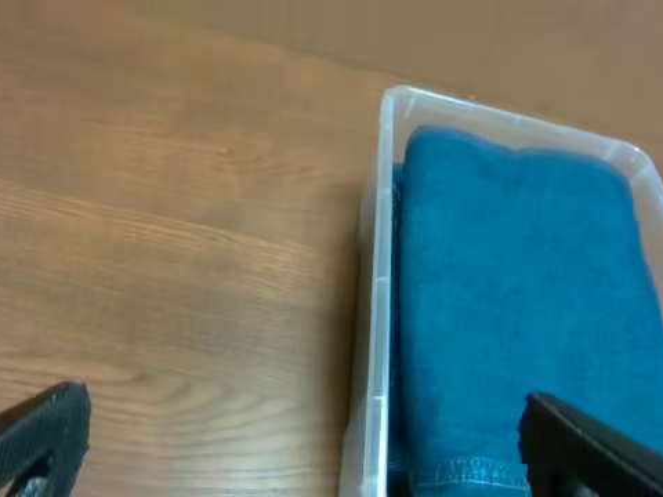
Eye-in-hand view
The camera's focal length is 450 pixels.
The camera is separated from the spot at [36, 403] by 76 millimeters.
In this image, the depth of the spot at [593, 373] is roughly 297 millimeters.
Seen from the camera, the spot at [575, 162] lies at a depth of 385 millimeters.
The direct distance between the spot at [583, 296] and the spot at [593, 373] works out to 55 millimeters.
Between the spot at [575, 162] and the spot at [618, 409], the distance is 198 millimeters.
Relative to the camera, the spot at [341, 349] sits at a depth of 409 millimeters.
